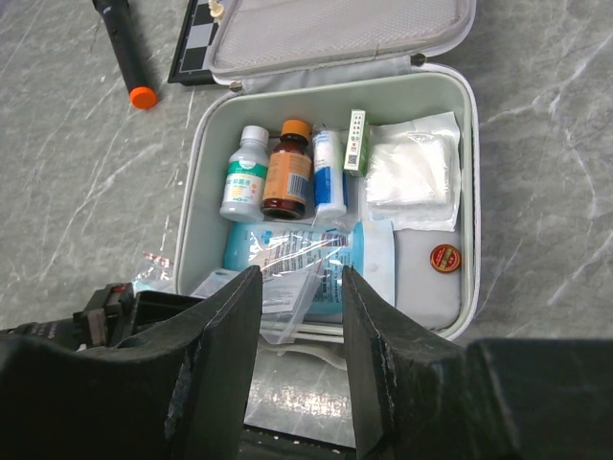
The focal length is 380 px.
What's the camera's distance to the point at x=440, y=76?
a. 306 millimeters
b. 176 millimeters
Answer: a
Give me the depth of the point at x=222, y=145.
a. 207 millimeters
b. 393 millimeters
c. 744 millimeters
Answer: b
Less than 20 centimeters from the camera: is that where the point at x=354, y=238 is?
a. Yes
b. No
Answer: b
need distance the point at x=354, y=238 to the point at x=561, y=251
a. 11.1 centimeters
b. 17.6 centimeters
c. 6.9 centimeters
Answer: b
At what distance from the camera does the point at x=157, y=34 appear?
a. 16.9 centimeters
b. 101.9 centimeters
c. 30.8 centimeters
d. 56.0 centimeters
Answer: d
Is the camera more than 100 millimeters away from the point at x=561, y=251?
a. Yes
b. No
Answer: a
